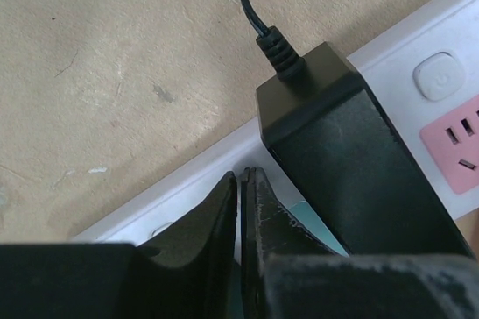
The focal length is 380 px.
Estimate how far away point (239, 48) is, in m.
0.163
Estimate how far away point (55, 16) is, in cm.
16.1
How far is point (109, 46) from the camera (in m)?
0.164
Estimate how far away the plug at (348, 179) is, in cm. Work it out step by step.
Actual size ≈ 2.8 cm
Opposite edges: (310, 204), (404, 144)
Size in pixels = √((404 − 310)² + (204 − 144)²) = 112 px
Distance from the camera = focal length × actual size / size in pixels = 380 × 2.8 / 112 = 9.5 cm
